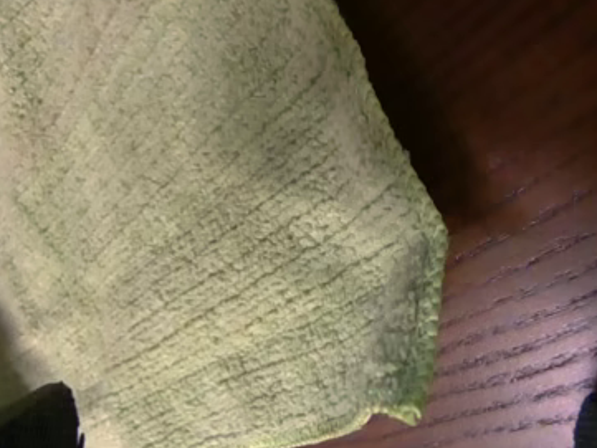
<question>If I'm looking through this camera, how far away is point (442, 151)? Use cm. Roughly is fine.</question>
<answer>10 centimeters</answer>
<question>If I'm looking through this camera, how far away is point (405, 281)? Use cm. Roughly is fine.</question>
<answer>10 centimeters</answer>
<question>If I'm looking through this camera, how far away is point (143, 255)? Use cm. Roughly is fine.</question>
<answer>16 centimeters</answer>
